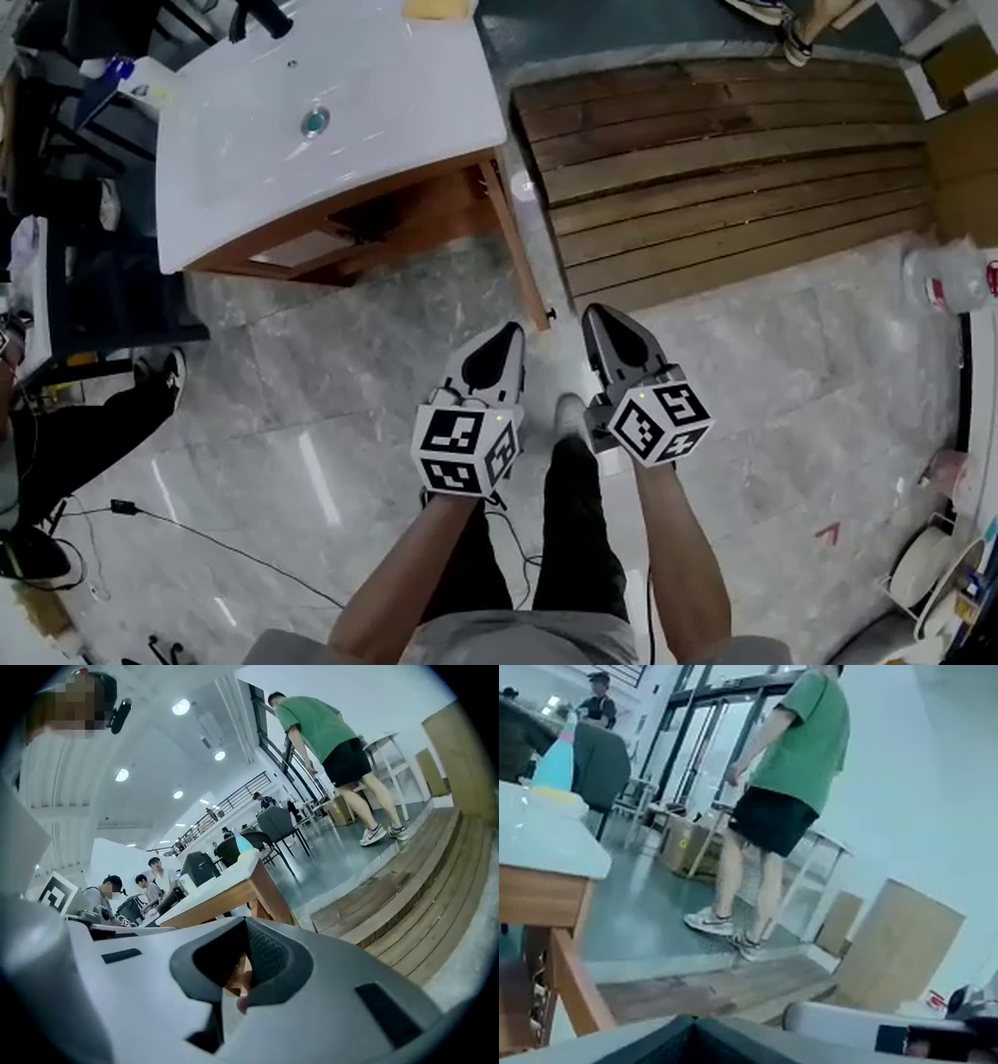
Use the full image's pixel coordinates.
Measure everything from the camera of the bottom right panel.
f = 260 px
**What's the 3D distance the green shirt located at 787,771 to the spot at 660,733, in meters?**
4.83 meters

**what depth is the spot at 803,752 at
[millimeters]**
1186 millimeters

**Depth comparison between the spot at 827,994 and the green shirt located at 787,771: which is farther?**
the spot at 827,994

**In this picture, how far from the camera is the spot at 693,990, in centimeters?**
101 centimeters

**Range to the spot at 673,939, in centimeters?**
116 centimeters

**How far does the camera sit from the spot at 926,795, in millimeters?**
1908 millimeters

